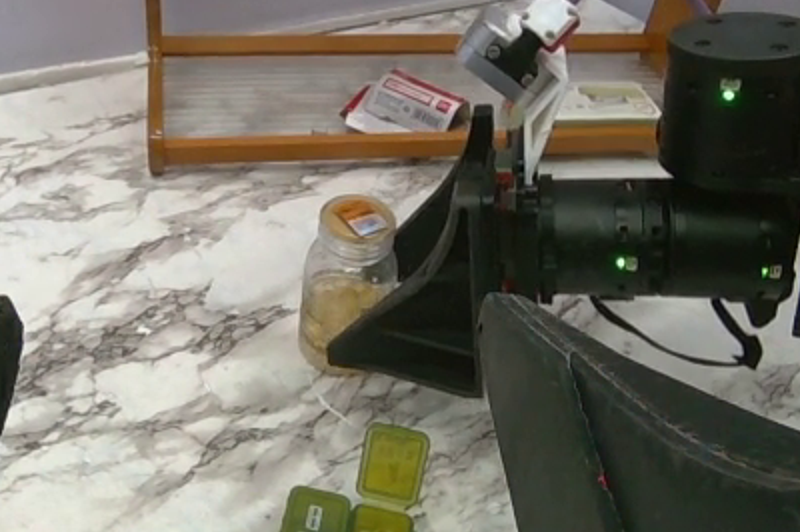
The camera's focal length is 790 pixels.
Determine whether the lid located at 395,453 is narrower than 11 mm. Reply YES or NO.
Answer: NO
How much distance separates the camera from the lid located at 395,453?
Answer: 349 mm
